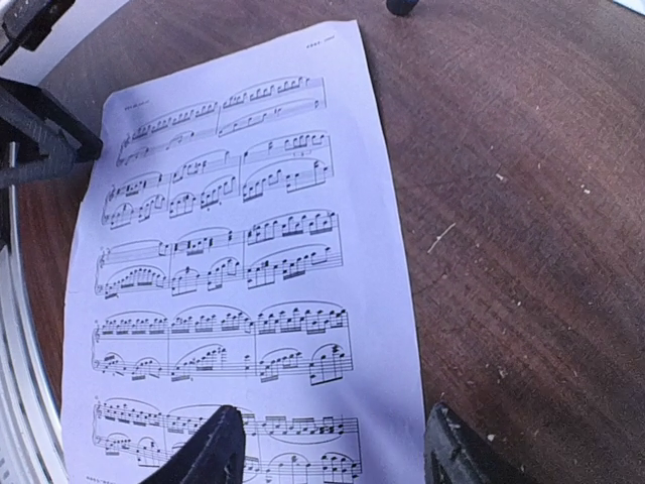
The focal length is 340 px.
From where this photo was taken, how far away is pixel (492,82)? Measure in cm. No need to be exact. Maybe 17 centimetres.
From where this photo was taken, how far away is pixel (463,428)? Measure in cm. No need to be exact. Maybe 7 centimetres.
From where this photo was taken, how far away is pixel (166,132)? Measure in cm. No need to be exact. Maybe 20 centimetres.
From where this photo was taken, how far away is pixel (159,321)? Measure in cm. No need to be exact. Maybe 16 centimetres.
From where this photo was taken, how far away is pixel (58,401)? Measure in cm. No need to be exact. Maybe 15 centimetres.
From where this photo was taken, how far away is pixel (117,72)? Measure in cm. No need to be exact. Maybe 26 centimetres.
